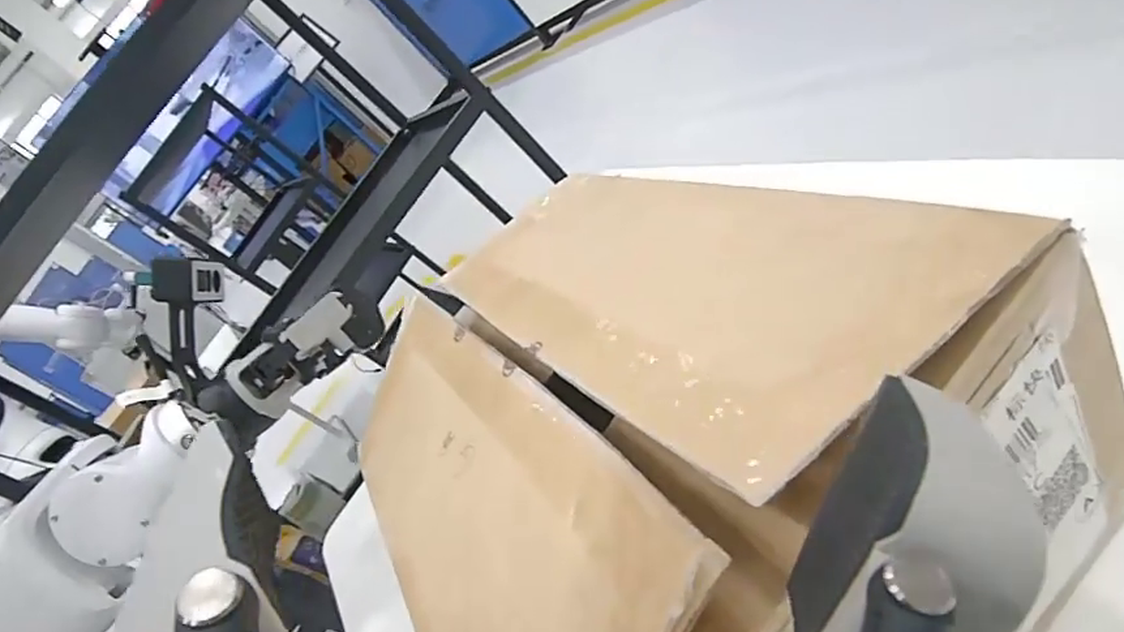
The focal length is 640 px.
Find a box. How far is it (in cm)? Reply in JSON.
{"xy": [591, 589], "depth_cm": 18.1}
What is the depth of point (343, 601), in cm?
60.5
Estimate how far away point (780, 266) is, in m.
0.227
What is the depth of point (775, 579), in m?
0.172
